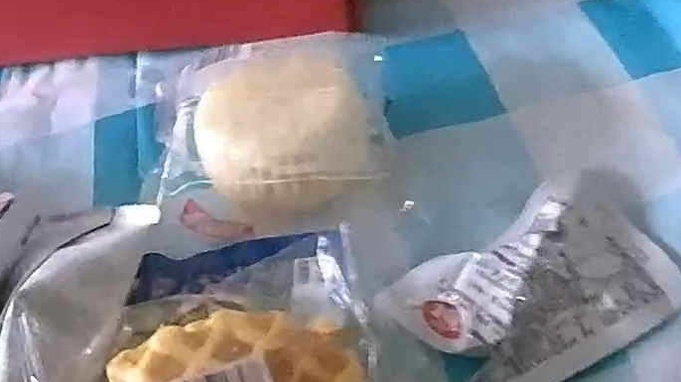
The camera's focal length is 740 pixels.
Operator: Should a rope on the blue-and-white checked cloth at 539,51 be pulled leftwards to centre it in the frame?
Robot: Yes.
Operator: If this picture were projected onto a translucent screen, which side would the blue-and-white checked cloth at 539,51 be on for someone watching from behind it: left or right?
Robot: Left.
